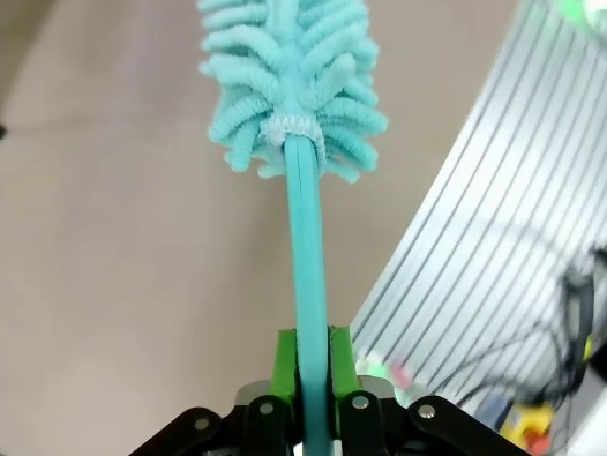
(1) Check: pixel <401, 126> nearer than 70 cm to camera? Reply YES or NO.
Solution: YES
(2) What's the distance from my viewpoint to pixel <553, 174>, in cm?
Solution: 55.1 cm
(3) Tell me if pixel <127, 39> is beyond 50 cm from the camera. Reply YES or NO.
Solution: NO
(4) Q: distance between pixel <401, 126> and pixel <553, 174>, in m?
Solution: 0.338 m
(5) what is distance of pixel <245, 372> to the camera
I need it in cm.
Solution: 40.5 cm
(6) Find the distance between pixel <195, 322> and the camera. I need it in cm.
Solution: 38.8 cm
